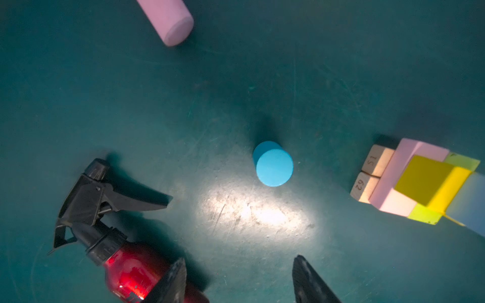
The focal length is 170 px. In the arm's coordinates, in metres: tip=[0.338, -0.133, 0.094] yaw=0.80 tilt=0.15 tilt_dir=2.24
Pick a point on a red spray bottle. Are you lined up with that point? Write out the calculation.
Red spray bottle: pixel (135, 267)
Spot straight below the gripper: (235, 192)
Gap right in the picture ≈ -0.096 m
Gap up in the picture ≈ -0.057 m
Picture right, in the arm's axes = (cos(yaw), sin(yaw)) = (cos(0.80), sin(0.80)) = (0.697, 0.717)
Picture up, in the arm's axes = (-sin(yaw), cos(yaw)) = (-0.717, 0.697)
Move = gap right × picture right + gap up × picture up = -0.096 × (0.697, 0.717) + (-0.057) × (-0.717, 0.697) = (-0.026, -0.109) m
Target = tip + move = (0.338, -0.133) + (-0.026, -0.109) = (0.312, -0.242) m
Length of the move = √((-0.026)² + (-0.109)²) = 0.112 m
Lined up (within 0.02 m)? 0.112 ≥ 0.02, so no
